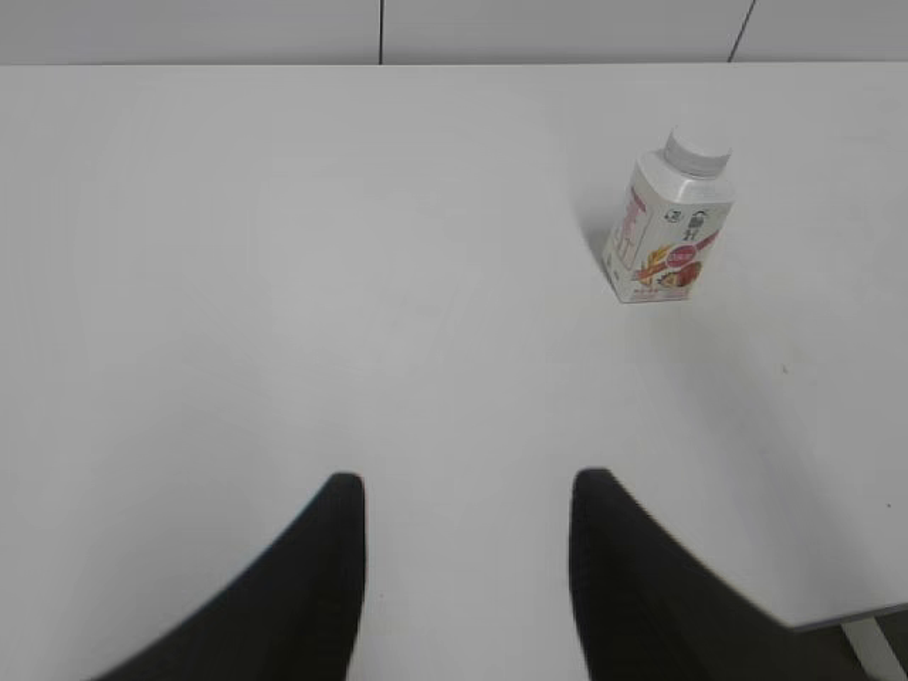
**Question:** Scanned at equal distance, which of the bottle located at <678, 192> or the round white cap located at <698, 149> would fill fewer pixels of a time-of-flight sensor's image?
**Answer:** the round white cap

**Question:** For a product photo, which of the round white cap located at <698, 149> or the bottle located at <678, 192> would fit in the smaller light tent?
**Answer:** the round white cap

